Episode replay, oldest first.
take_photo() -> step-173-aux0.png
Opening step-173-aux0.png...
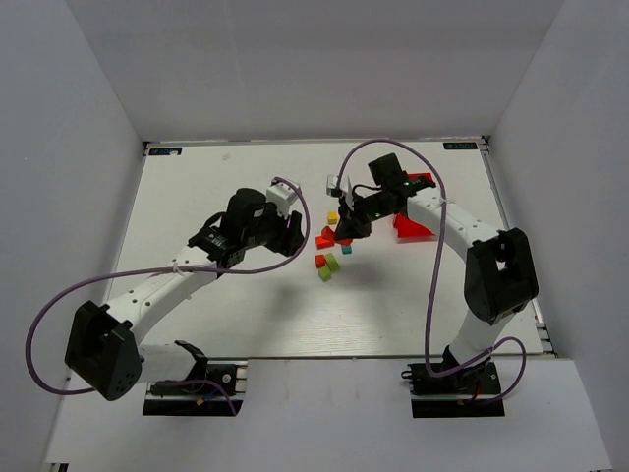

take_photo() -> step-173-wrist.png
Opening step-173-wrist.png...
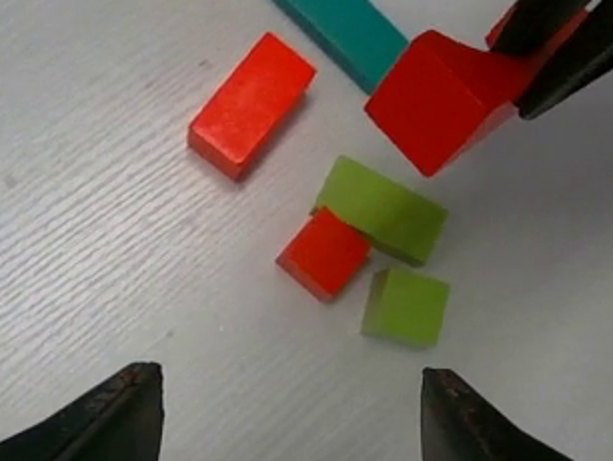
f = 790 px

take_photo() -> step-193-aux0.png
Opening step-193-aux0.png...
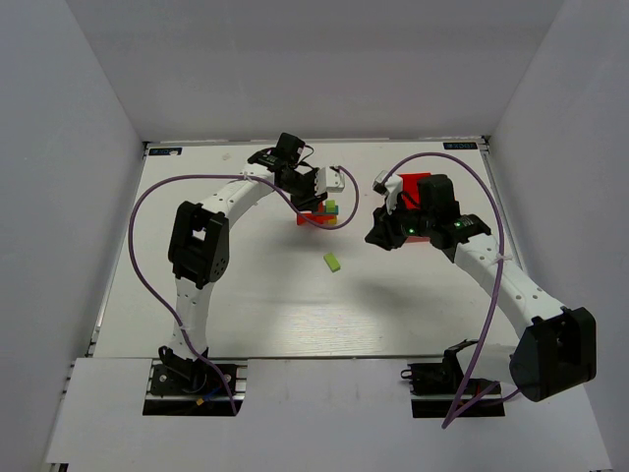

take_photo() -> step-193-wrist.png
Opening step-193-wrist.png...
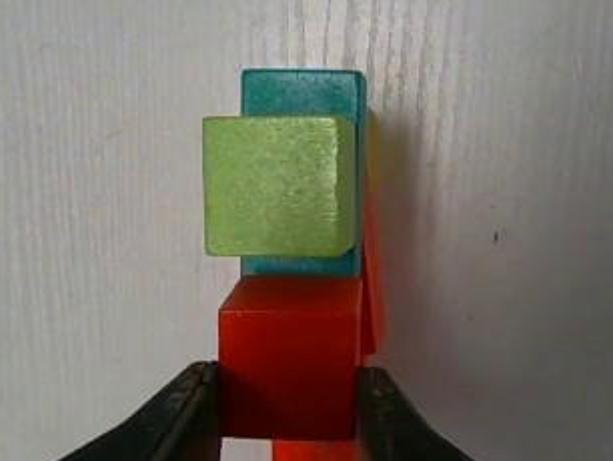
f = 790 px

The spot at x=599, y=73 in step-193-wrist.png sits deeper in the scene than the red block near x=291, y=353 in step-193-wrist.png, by 6.9 cm.
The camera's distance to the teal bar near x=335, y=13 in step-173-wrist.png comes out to 32.7 cm.
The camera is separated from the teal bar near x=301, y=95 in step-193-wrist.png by 16.5 cm.
